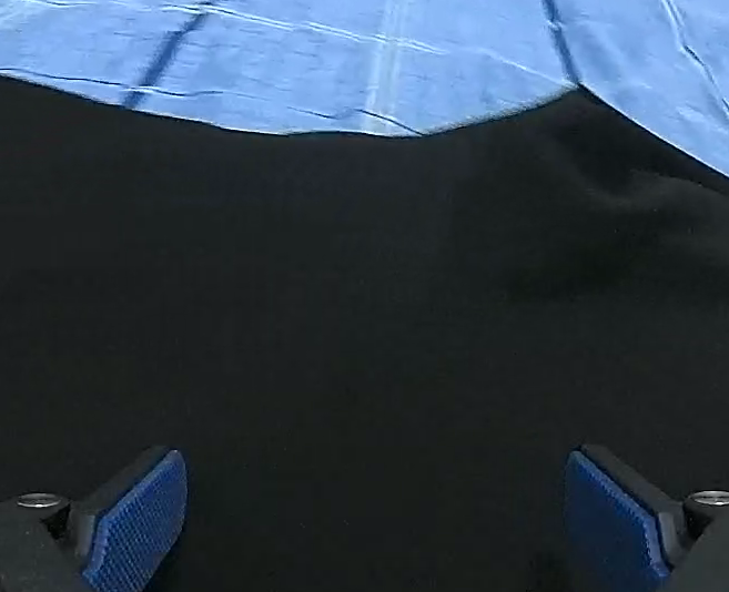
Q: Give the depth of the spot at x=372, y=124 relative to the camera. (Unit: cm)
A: 34.2cm
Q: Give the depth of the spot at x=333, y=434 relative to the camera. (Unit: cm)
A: 19.0cm
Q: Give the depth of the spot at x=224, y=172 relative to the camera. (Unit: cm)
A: 25.8cm
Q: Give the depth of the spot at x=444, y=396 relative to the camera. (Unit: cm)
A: 20.7cm
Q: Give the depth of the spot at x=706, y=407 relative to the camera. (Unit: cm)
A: 22.4cm
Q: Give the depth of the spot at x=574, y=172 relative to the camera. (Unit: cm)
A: 26.9cm
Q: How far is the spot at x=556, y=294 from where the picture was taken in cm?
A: 25.3cm
